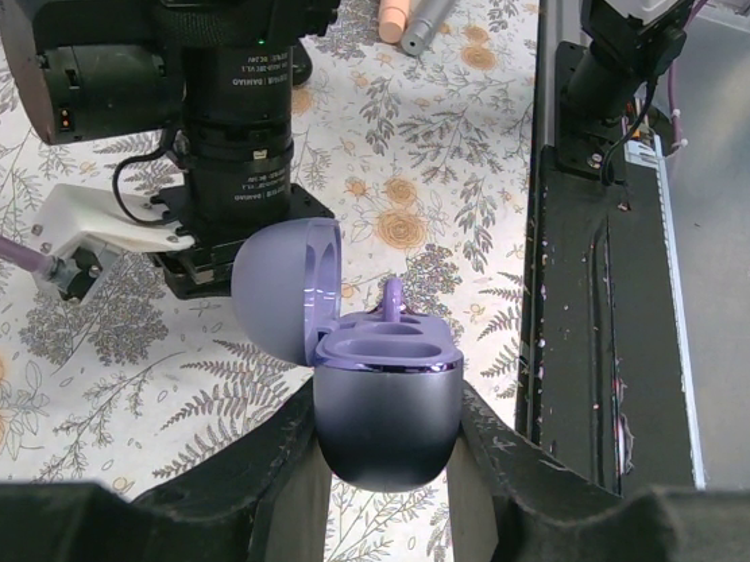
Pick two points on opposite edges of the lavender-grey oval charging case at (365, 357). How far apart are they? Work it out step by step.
Actual size ≈ 5.3 cm
Edge pixels: (281, 223), (438, 474)
Apparent size = sqrt((438 - 281)^2 + (474 - 223)^2) = 296 px
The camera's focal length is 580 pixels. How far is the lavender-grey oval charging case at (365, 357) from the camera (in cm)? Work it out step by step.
Distance = focal length * actual size / apparent size = 580 * 5.3 / 296 = 10.4 cm
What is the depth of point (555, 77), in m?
0.62
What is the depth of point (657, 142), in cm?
59.8
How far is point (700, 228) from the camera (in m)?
0.55
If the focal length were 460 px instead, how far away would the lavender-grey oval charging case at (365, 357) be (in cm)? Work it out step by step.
Distance = focal length * actual size / apparent size = 460 * 5.3 / 296 = 8.2 cm
